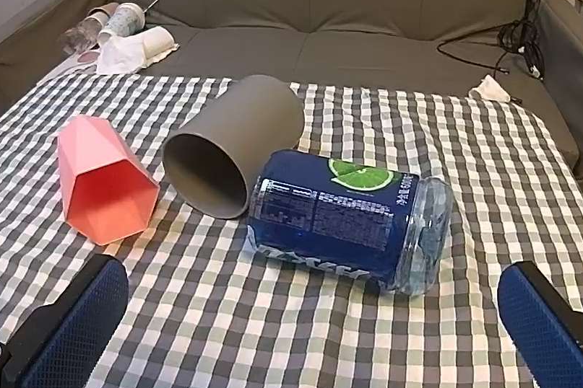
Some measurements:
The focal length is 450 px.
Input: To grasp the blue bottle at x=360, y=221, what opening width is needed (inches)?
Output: 2.5in
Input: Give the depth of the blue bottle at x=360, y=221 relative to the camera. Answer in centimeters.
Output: 23.2cm
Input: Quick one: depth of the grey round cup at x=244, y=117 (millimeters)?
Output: 300mm
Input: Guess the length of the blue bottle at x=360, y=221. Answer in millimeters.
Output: 110mm
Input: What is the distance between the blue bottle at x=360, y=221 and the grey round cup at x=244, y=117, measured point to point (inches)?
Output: 4.5in
